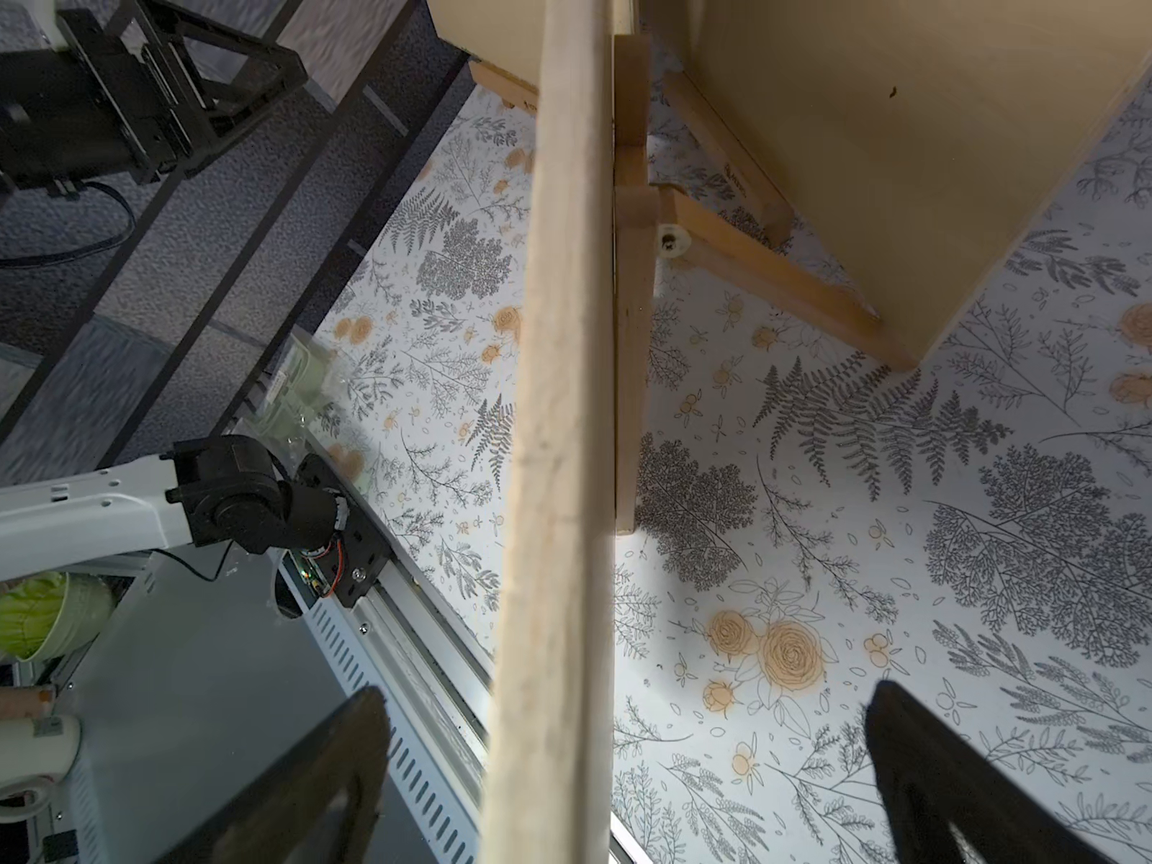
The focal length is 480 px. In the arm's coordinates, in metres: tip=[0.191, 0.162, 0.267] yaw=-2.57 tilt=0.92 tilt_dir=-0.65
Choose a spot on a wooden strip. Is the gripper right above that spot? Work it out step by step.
Wooden strip: at (723, 250)
Spot straight below the gripper: (625, 711)
Offset right in the picture ≈ 0.012 m
Offset up in the picture ≈ 0.169 m
Picture right, in the arm's axes = (cos(yaw), sin(yaw)) = (cos(-2.57), sin(-2.57)) = (-0.841, -0.541)
Picture up, in the arm's axes = (-sin(yaw), cos(yaw)) = (0.541, -0.841)
Move = offset right * picture right + offset up * picture up = 0.012 * (-0.841, -0.541) + 0.169 * (0.541, -0.841) = (0.081, -0.149) m
Target = tip + move = (0.191, 0.162) + (0.081, -0.149) = (0.272, 0.013) m
Length of the move = sqrt(0.081^2 + (-0.149)^2) = 0.170 m
Lined up (within 0.02 m)? 0.170 >= 0.02, so no
